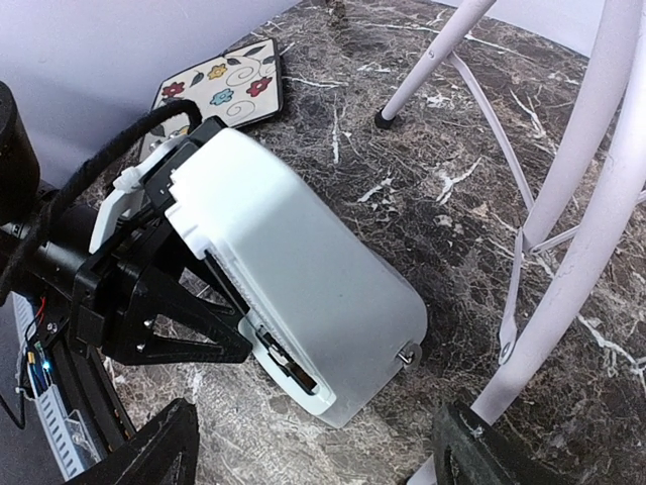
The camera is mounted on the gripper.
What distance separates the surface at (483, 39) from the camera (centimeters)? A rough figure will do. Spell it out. thirty-nine centimetres
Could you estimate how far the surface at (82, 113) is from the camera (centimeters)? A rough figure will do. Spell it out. forty-seven centimetres
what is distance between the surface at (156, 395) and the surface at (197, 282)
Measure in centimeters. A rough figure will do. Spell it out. eleven centimetres
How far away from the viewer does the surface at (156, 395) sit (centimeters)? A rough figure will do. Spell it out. twenty-seven centimetres
